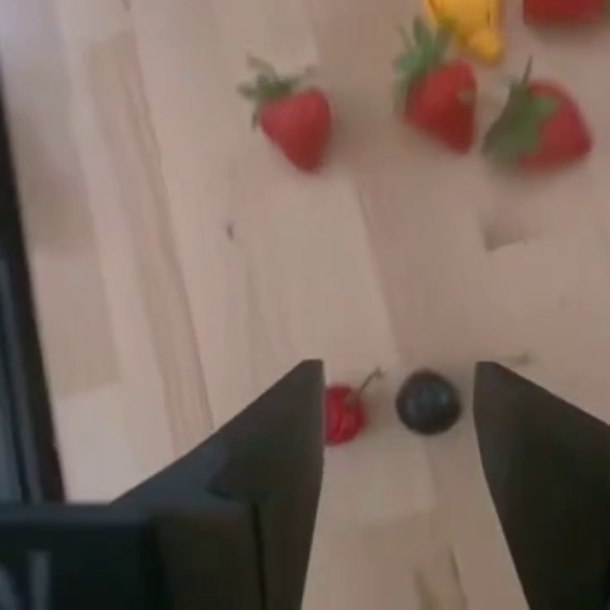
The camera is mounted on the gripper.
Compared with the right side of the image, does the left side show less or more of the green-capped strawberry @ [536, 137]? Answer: less
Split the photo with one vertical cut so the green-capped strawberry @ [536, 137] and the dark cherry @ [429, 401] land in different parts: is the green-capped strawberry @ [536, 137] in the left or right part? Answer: right
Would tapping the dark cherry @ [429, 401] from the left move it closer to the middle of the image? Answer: no
